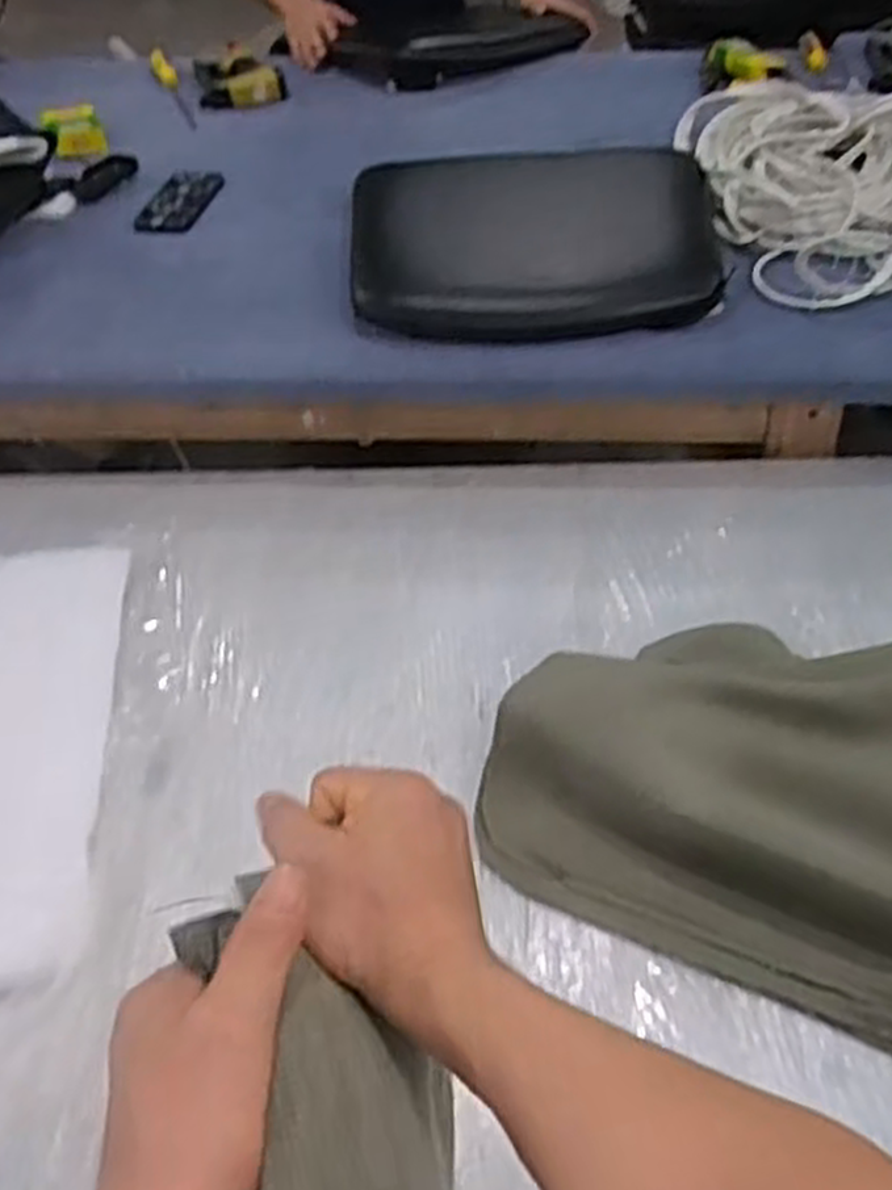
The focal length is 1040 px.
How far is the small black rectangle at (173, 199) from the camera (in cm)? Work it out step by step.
Edges: (134, 229), (223, 175)
Real span ≈ 14.8 cm
Apparent span = √((223 − 134)² + (229 − 175)²) = 104 px
Depth = focal length × real span ÷ apparent span = 1040 × 14.8 ÷ 104 = 148.0 cm
